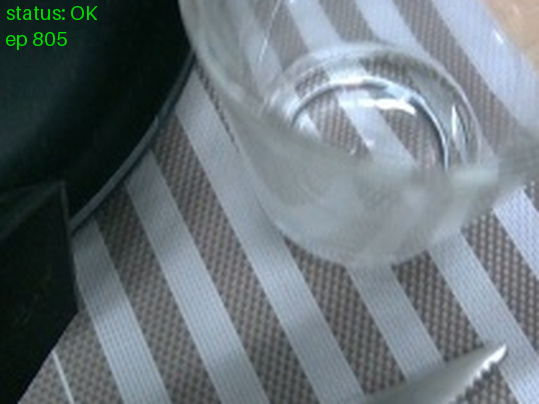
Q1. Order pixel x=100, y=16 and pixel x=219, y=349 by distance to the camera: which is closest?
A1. Pixel x=219, y=349

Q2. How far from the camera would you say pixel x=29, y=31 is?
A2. Approx. 7 inches

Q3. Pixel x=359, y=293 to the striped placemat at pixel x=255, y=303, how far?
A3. Approx. 1 inch

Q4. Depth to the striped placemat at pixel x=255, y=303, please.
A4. Approx. 6 inches

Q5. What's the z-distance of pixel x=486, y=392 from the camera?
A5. Approx. 6 inches

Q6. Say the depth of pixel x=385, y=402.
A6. Approx. 5 inches

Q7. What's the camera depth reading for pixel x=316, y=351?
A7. Approx. 6 inches

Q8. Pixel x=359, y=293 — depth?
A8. Approx. 6 inches

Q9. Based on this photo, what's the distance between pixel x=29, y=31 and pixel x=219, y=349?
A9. Approx. 4 inches

